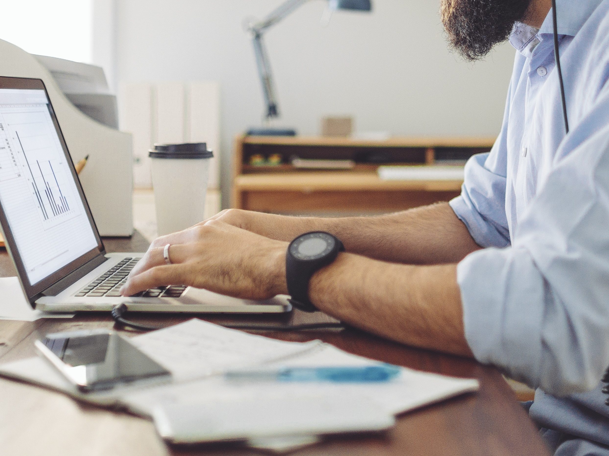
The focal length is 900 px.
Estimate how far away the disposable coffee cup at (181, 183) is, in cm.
149.9
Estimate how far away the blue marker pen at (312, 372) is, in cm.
71.0
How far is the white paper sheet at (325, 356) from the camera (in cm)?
67.6
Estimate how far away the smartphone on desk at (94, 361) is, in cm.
73.2
